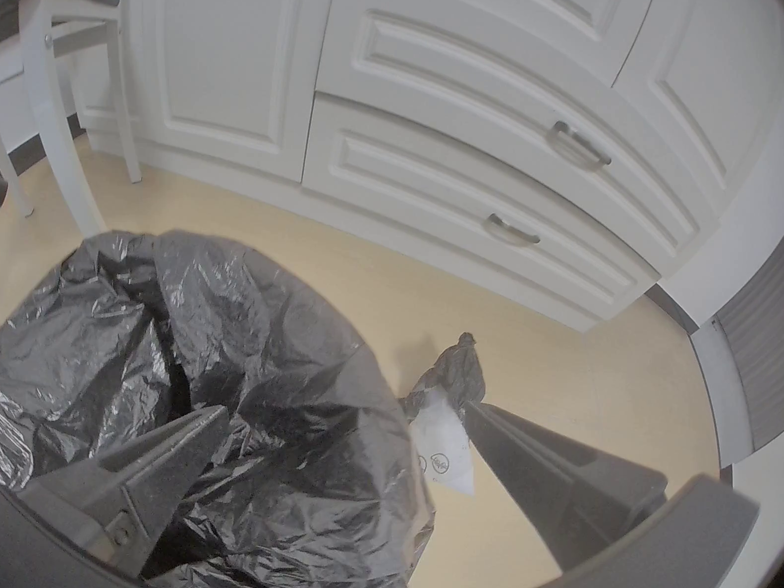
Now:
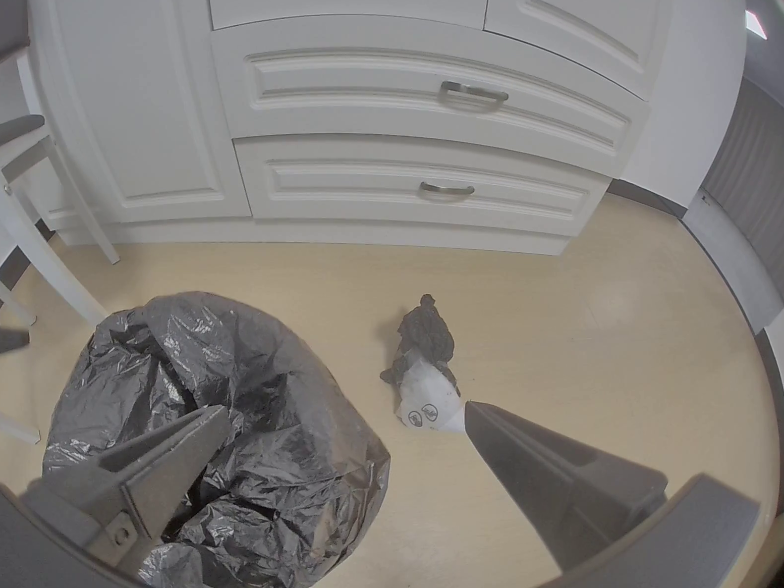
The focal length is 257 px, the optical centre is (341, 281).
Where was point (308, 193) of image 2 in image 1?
[372, 181]
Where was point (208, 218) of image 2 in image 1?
[251, 169]
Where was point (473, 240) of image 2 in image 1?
[513, 291]
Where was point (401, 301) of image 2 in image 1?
[428, 330]
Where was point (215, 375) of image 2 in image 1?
[229, 365]
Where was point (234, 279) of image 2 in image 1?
[258, 242]
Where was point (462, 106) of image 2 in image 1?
[566, 153]
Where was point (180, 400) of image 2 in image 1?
[165, 380]
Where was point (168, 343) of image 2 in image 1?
[176, 298]
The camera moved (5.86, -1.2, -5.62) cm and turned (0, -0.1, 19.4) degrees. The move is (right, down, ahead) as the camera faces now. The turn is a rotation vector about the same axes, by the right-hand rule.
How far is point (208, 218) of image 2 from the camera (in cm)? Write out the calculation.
Match in image 1: (251, 169)
Lens distortion: too large to triangulate
Estimated depth ≈ 55.7 cm
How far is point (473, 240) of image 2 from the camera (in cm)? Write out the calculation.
Match in image 1: (513, 291)
Lens distortion: too large to triangulate
Estimated depth ≈ 56.7 cm
